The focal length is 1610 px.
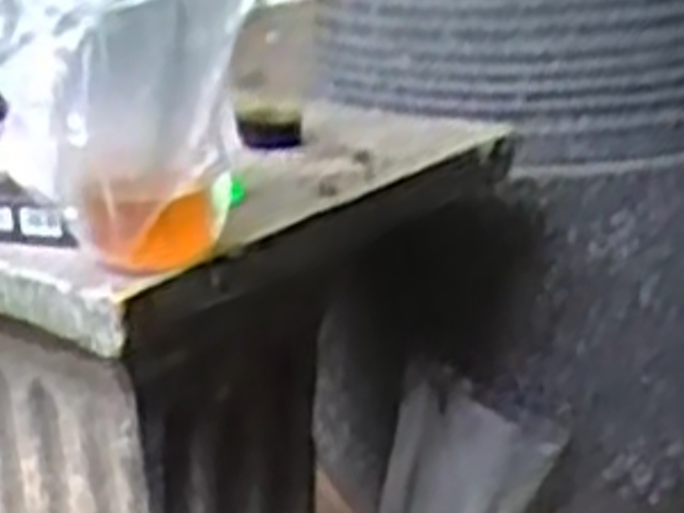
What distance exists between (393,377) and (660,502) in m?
0.212

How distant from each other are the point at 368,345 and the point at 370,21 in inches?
9.26

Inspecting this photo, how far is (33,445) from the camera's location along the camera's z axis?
0.965 metres

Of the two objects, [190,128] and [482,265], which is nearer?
[190,128]

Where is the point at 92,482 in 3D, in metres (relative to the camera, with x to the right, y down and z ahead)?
(-0.147, 0.133, 0.937)

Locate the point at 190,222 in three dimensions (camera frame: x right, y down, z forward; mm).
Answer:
(-73, -17, 772)

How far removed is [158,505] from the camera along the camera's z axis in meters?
0.922

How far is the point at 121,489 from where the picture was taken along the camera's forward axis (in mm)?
911

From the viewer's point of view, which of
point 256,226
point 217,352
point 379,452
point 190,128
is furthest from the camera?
point 379,452

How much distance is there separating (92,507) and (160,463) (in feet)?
0.208

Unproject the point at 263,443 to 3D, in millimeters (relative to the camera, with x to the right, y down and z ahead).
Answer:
(-49, 118, 1012)

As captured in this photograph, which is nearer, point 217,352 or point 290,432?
point 217,352

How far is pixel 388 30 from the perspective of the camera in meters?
1.160

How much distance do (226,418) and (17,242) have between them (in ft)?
0.736

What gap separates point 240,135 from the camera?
39.30 inches

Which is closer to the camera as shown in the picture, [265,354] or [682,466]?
[265,354]

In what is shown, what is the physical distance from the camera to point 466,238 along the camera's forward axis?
1139 millimetres

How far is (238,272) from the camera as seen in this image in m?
0.807

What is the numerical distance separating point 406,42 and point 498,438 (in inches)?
11.28

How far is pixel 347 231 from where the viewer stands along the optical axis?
906 mm

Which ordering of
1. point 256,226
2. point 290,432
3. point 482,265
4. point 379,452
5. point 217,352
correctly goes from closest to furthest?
point 256,226 → point 217,352 → point 290,432 → point 482,265 → point 379,452

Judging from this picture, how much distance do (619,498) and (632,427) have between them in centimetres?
6.0

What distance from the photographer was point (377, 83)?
1165 millimetres
